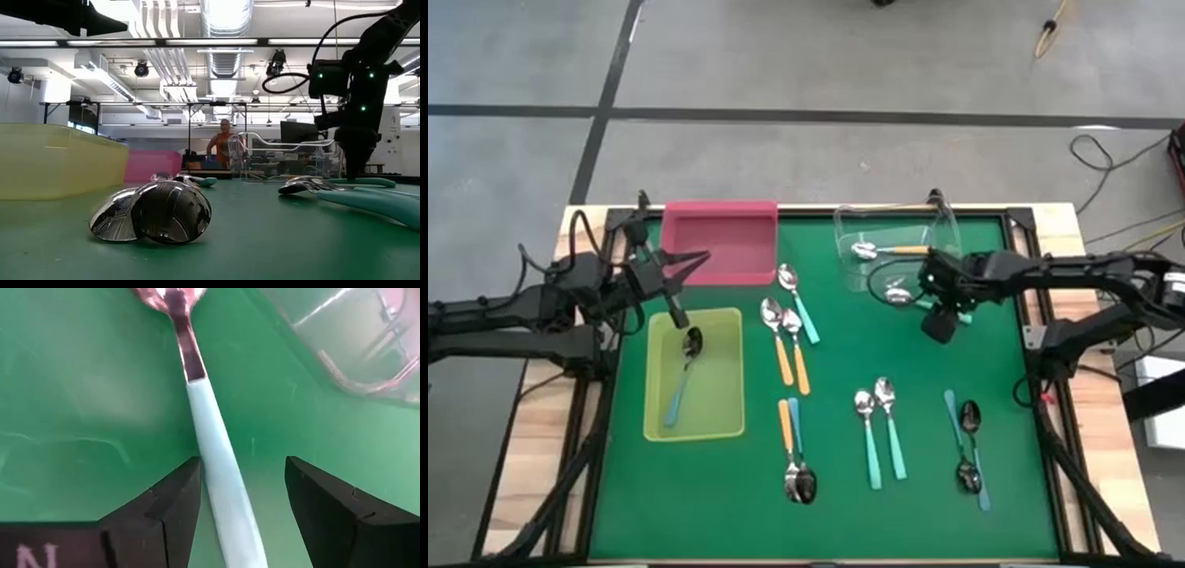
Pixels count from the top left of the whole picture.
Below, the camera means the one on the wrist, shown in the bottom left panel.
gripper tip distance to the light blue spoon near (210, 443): 2 centimeters
